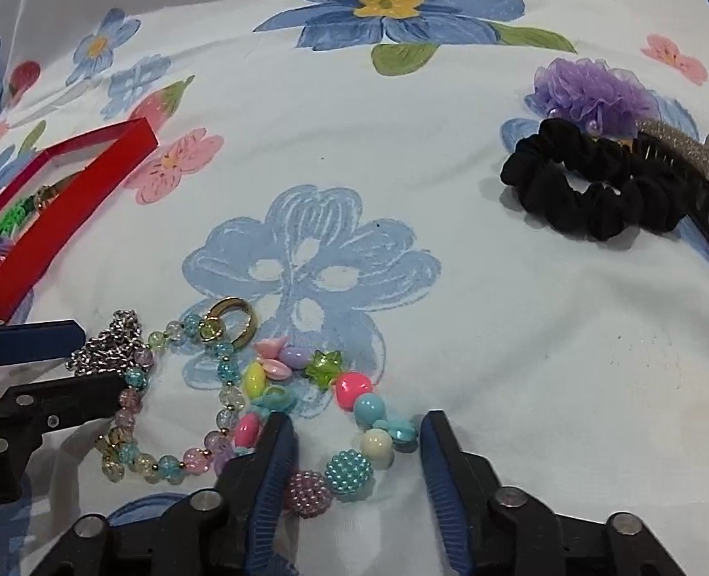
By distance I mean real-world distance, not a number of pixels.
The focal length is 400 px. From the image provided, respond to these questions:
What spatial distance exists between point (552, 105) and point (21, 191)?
0.50 meters

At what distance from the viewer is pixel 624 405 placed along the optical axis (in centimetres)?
10.3

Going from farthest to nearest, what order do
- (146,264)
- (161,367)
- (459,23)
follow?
(459,23) → (146,264) → (161,367)

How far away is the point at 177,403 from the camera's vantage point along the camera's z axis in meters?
0.13

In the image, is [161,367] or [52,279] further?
[52,279]

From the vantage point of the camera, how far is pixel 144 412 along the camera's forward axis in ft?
0.43

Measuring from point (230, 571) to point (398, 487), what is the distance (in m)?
0.06

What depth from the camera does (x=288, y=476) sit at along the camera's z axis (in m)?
0.10

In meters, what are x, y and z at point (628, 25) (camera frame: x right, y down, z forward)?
(0.291, -0.289, 0.289)

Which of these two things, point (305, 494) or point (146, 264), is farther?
point (146, 264)

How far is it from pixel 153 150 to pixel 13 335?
0.19 metres

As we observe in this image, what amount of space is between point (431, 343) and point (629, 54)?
0.36 metres

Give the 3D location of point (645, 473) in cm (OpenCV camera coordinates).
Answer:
(8.7, 5.3, 8.7)

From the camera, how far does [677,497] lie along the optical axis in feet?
0.26

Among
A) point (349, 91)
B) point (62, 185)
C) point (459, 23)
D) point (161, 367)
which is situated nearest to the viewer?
point (161, 367)

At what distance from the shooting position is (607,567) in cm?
5.3

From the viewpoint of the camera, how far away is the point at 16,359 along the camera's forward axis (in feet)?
0.45

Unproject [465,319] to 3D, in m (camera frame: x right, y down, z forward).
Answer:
(0.038, 0.010, 0.136)

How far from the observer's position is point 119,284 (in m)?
0.18

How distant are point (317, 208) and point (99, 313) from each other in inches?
4.68

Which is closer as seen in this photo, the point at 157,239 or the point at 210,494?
the point at 210,494

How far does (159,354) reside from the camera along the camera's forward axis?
0.15 meters

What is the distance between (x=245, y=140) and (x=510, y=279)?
184mm
